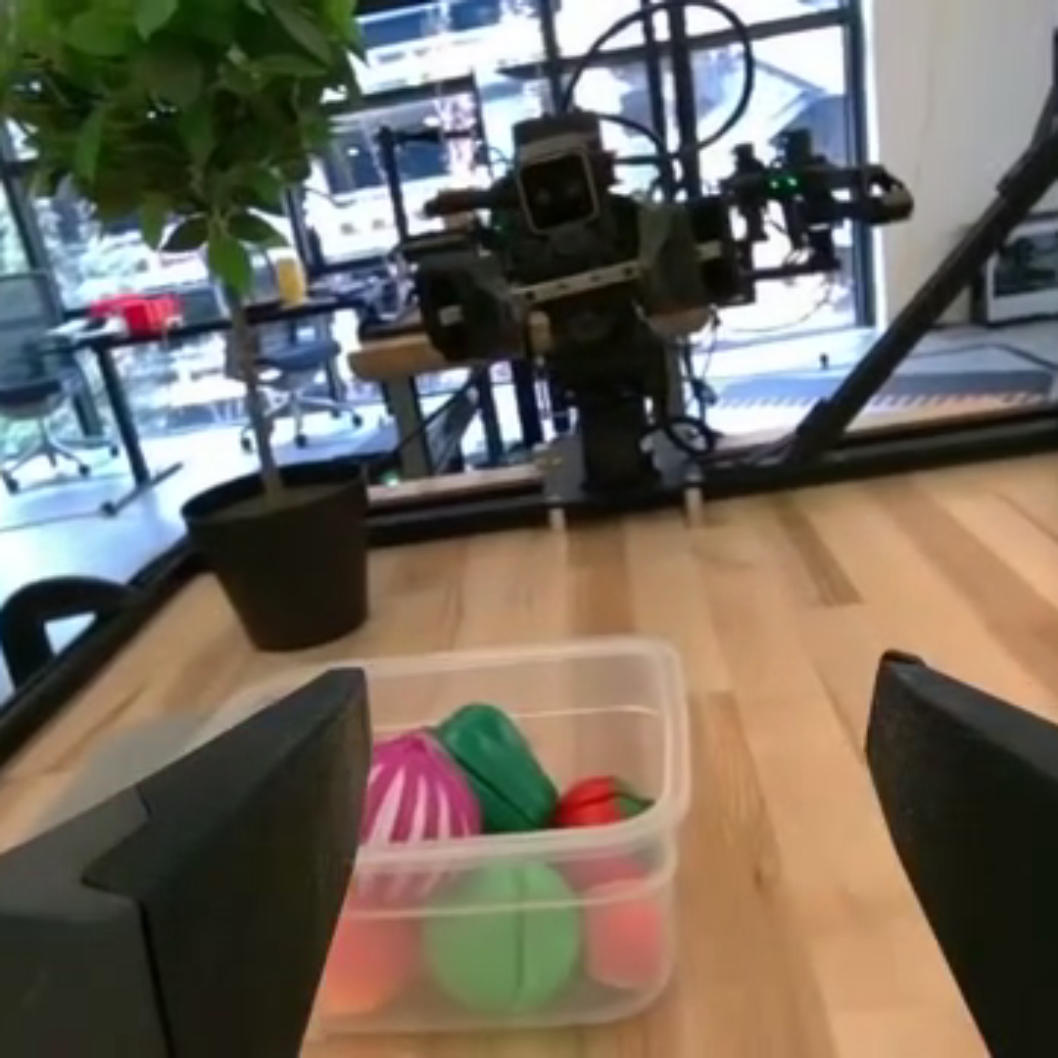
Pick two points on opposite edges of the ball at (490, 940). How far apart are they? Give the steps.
Physical span ≈ 4.6 cm
Endpoints: (424, 940), (580, 940)
Span in the image = 580 − 424 = 156 px
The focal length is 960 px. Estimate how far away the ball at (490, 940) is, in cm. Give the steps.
Depth = focal length × physical span ÷ span in the image = 960 × 4.6 ÷ 156 = 28.3 cm
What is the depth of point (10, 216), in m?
4.24
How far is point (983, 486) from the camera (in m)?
0.69
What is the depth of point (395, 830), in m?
0.27
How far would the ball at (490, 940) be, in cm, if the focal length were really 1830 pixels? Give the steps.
Depth = focal length × physical span ÷ span in the image = 1830 × 4.6 ÷ 156 = 54.0 cm
